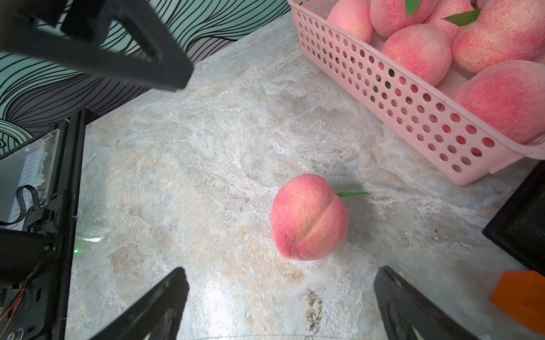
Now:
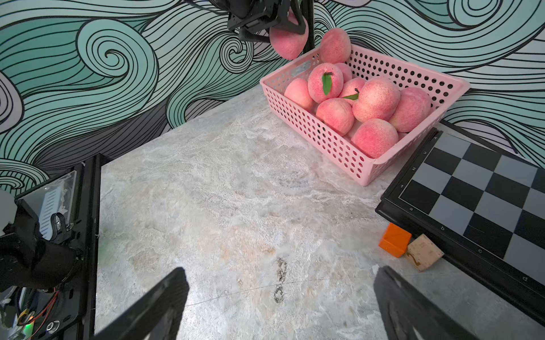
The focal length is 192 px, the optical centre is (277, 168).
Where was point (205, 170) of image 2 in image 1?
[206, 138]
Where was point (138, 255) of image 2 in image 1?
[119, 253]
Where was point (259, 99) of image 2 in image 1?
[284, 36]
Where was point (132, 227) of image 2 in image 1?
[115, 211]
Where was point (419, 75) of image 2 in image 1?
out of view
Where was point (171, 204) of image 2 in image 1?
[162, 183]
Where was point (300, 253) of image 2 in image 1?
[345, 288]
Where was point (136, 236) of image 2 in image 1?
[118, 224]
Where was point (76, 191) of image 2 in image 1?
[57, 155]
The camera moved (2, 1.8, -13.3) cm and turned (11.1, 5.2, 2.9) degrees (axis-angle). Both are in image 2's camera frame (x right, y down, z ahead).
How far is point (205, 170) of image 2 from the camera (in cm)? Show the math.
Same point in image 1: (206, 138)
Lens distortion: small
With the camera's turn undone = (206, 138) rotated by (-11.1, -5.2, -2.9) degrees = (186, 179)
Parallax in x = 186 - 205 = -19 px
Pixels from centre = 186 - 277 = -91 px
Depth = (focal length * move right - pixels from centre * move ahead) / parallax = (192 * 2 - (-91) * (-13.3)) / (-19) = (384 - 1210.3) / (-19) = -826.3 / (-19) = 43.5 cm
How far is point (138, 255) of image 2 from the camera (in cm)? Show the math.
Same point in image 1: (119, 253)
Lens distortion: small
With the camera's turn undone = (119, 253) rotated by (-11.1, -5.2, -2.9) degrees = (70, 324)
Parallax in y = 324 - 255 = 69 px
Pixels from centre = 324 - 168 = 156 px
Depth = (focal length * move down - pixels from centre * move ahead) / parallax = (192 * 1.8 - 156 * (-13.3)) / 69 = (345.6 - (-2074.8)) / 69 = 2420.4 / 69 = 35.1 cm
